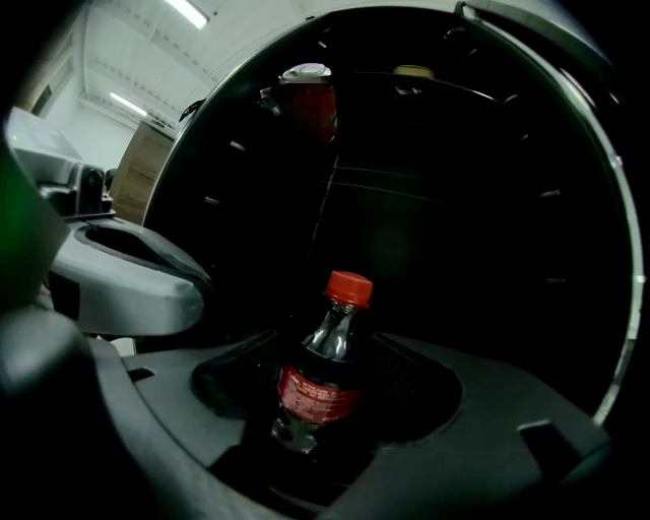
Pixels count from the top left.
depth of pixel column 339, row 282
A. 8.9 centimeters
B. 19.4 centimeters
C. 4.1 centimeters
A. 8.9 centimeters

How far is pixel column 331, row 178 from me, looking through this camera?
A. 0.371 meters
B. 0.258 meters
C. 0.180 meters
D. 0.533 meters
A. 0.371 meters

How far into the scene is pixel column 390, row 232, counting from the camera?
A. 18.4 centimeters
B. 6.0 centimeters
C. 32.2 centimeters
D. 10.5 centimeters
C. 32.2 centimeters

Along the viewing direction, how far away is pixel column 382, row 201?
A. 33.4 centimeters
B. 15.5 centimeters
A. 33.4 centimeters

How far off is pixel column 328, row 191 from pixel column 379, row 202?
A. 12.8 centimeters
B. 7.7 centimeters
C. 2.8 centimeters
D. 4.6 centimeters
A. 12.8 centimeters

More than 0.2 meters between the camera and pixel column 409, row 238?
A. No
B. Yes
B. Yes

